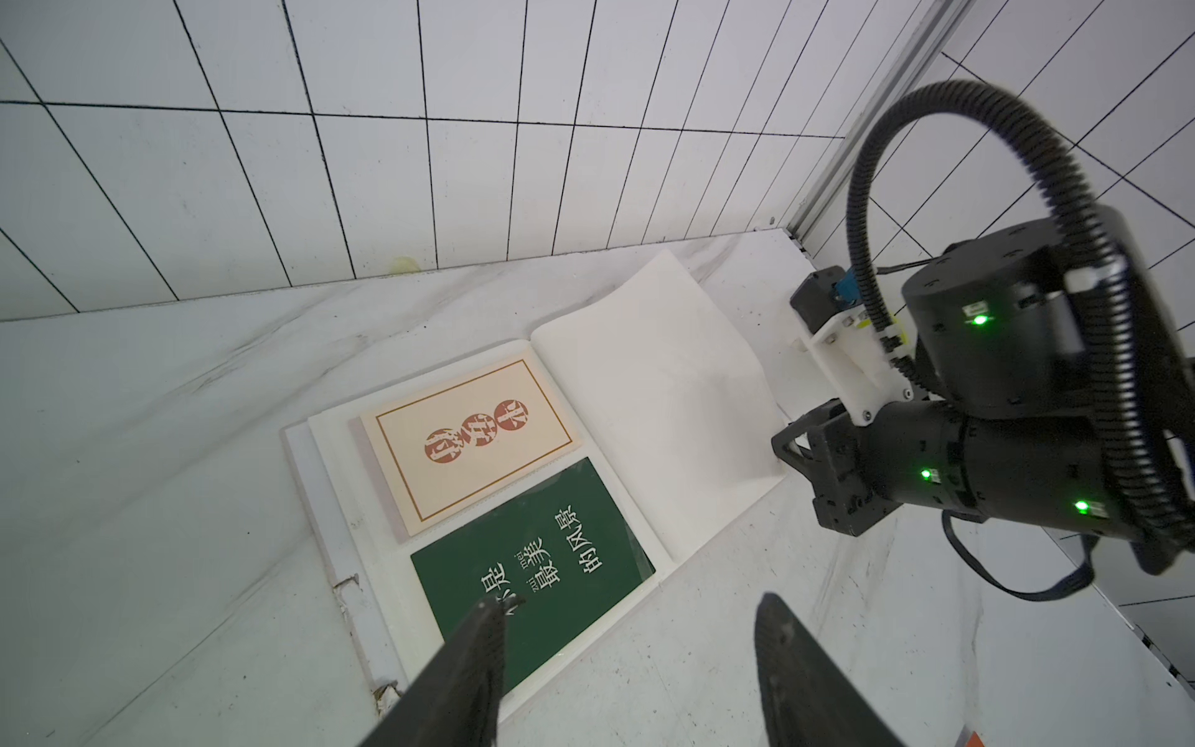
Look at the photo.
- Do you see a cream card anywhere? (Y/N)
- Y
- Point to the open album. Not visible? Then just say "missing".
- 660,401
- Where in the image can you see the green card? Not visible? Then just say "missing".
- 537,569
